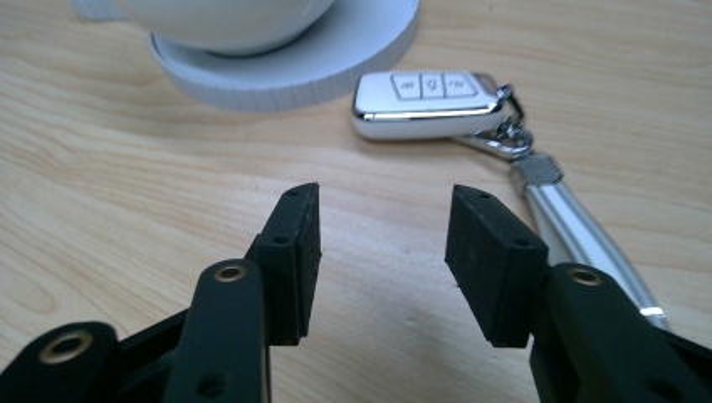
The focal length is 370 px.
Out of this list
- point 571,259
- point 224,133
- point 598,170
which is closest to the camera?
point 571,259

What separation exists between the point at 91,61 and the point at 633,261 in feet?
1.02

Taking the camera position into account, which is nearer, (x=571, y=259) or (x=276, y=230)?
(x=276, y=230)

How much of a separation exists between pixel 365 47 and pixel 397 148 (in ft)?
0.20

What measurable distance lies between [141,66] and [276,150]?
121 mm

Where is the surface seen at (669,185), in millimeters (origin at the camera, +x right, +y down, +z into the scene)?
(131, -7, 152)

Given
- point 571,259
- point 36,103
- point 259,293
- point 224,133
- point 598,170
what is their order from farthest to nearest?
1. point 36,103
2. point 224,133
3. point 598,170
4. point 571,259
5. point 259,293

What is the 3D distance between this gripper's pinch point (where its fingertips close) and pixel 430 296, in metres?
0.04

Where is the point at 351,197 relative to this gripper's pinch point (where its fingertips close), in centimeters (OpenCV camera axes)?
(-1.0, -0.8, 4.8)

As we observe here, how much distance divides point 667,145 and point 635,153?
1.6 centimetres

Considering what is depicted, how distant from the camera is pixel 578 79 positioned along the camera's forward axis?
188 mm

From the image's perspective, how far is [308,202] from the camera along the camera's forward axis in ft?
0.30

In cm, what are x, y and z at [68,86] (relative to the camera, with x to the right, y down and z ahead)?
(-17.5, -7.0, 22.1)

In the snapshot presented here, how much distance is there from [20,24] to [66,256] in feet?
0.72

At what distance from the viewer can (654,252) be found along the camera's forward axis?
137mm

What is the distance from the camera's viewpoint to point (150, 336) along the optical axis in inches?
2.49

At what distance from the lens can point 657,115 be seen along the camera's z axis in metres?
0.17

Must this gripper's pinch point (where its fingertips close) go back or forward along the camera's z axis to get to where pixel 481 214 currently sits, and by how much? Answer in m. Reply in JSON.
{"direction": "back", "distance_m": 0.027}

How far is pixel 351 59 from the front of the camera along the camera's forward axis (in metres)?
0.19

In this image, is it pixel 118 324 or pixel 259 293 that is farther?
pixel 118 324

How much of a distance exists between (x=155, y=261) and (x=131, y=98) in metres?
0.11

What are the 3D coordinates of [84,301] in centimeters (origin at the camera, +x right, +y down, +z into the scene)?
(-10.8, 4.0, 14.4)

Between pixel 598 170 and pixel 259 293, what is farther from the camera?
pixel 598 170

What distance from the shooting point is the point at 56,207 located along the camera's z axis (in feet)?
0.56

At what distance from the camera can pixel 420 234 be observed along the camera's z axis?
0.15m

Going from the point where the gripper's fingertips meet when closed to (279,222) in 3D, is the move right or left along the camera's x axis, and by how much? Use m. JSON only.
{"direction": "left", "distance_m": 0.026}

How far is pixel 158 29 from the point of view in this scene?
6.51 inches
